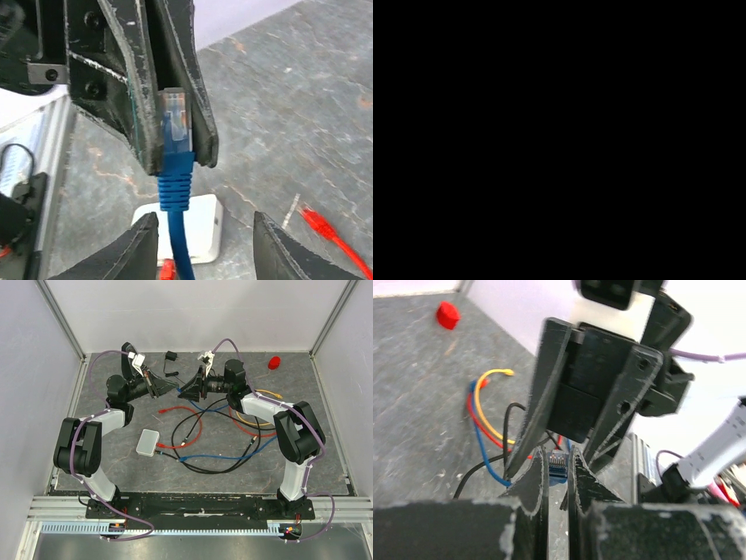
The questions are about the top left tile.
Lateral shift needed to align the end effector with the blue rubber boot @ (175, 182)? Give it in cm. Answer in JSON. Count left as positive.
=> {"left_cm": 1.1}
